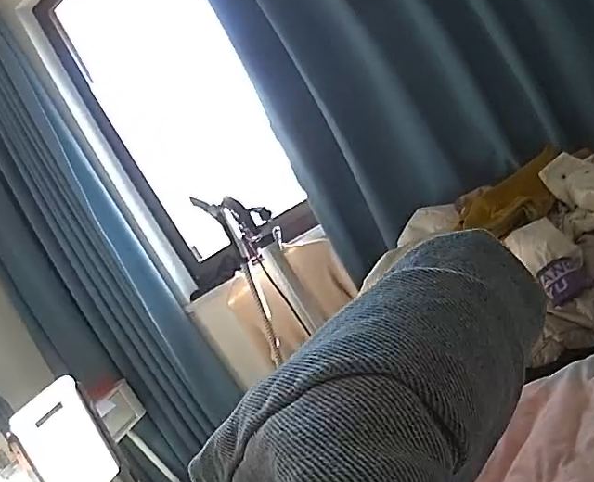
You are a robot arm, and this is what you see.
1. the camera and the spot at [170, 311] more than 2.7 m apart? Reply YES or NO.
NO
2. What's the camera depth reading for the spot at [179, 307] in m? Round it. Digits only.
2.0
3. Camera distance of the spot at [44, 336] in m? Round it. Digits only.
2.2
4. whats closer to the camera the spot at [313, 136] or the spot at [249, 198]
spot at [313, 136]
